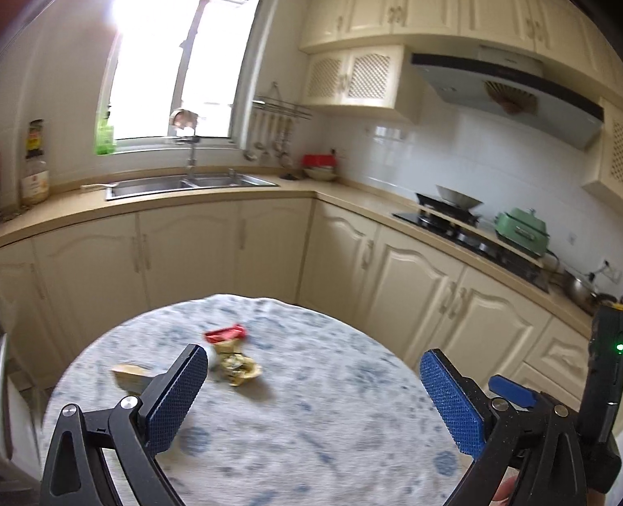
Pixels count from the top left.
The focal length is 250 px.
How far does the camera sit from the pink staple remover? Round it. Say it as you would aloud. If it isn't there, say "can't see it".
can't see it

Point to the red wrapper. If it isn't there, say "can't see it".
x=226, y=333

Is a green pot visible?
yes

